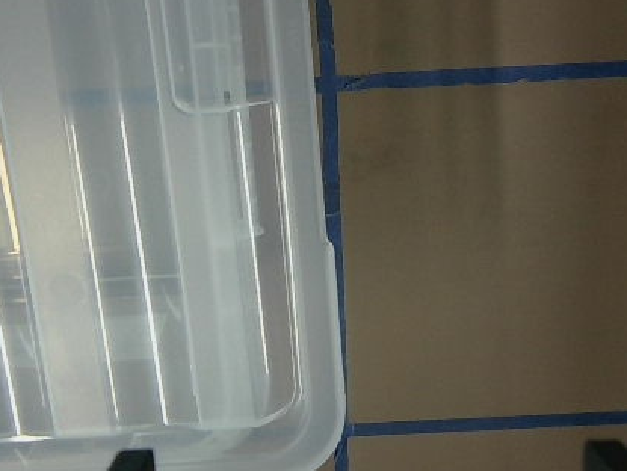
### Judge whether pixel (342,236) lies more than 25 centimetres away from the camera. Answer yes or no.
Yes.

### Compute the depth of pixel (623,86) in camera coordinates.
43.8 centimetres.

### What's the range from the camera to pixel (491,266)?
46.8 centimetres.

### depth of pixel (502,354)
48.4 centimetres.

